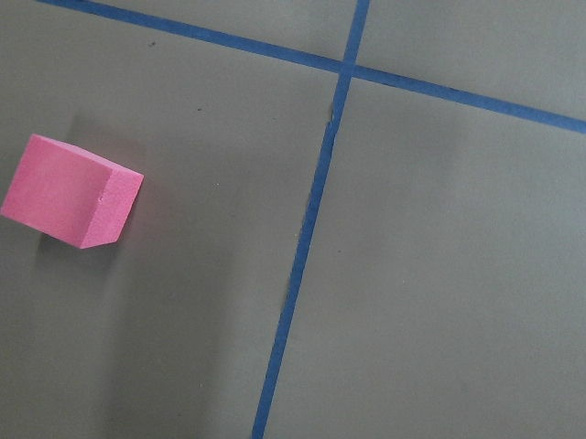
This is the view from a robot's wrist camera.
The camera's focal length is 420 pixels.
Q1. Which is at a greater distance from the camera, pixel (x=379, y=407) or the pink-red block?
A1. pixel (x=379, y=407)

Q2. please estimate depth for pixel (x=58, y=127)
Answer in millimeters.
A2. about 346 mm

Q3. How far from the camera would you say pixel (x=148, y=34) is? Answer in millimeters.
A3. about 343 mm

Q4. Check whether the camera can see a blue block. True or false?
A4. false

